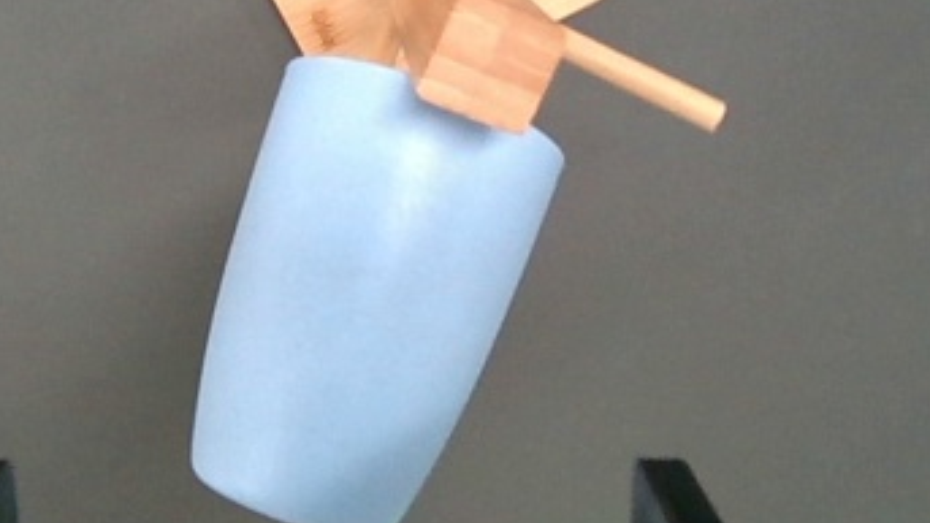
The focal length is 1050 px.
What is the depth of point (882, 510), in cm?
64.7
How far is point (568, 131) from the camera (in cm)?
57.9
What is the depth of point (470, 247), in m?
0.25
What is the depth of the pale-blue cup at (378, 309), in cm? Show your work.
Physical size ≈ 6.9 cm
Endpoints: (230, 255), (490, 350)
Size in pixels = √((490 - 230)² + (350 - 255)²) = 277 px
Distance from the camera = focal length × physical size / size in pixels = 1050 × 6.9 / 277 = 26.2 cm
